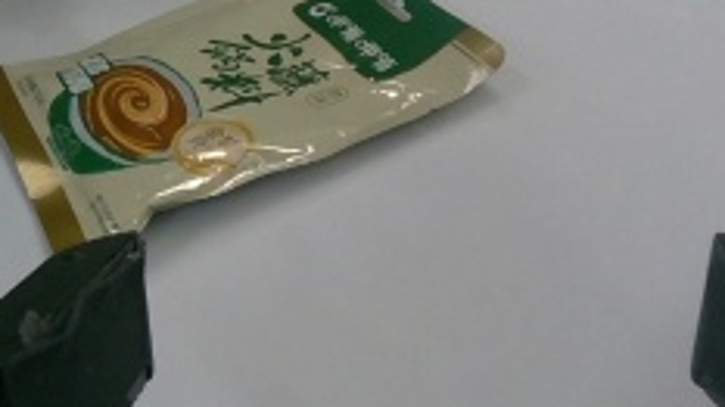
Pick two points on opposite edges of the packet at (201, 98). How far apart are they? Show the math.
Actual size ≈ 18.2 cm
Edge pixels: (16, 164), (444, 13)
Apparent size = sqrt((444 - 16)^2 + (164 - 13)^2) = 454 px
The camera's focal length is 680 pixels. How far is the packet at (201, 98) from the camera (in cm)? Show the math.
Depth = focal length * actual size / apparent size = 680 * 18.2 / 454 = 27.3 cm
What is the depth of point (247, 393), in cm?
20.3
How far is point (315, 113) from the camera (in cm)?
26.2
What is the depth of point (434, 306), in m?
0.220
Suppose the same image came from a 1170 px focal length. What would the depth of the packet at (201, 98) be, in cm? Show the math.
Depth = focal length * actual size / apparent size = 1170 * 18.2 / 454 = 46.9 cm
